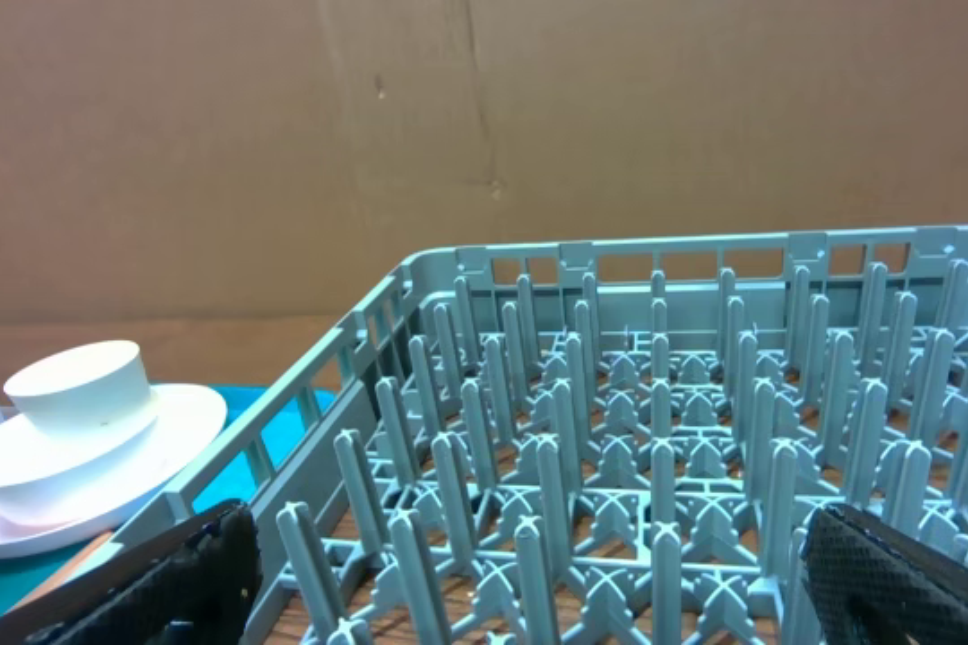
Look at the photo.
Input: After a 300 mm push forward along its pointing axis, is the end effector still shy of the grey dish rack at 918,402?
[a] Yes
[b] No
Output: [b] No
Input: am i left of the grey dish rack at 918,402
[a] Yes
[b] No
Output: [a] Yes
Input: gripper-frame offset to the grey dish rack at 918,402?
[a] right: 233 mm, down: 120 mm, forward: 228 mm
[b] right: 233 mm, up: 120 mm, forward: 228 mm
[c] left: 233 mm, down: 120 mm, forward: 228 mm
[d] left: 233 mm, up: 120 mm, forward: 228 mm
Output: [a] right: 233 mm, down: 120 mm, forward: 228 mm
